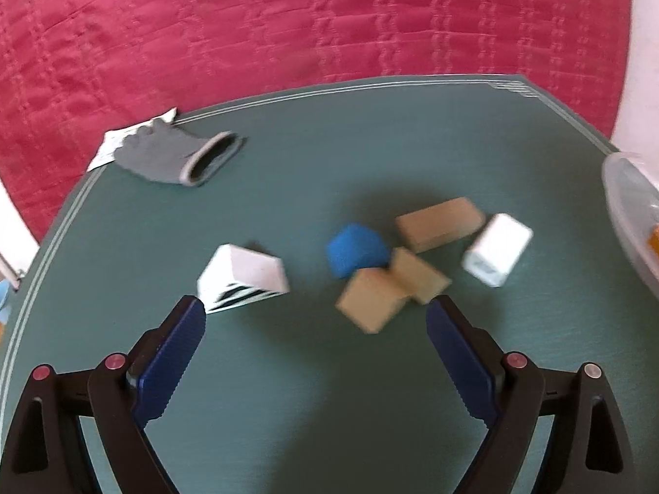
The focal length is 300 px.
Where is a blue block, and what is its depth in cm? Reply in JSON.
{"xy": [358, 248], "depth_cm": 18.7}
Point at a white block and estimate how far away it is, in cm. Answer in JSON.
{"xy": [493, 254], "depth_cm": 16.4}
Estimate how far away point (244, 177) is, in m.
0.290
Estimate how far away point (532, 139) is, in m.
0.289
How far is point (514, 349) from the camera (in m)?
0.136
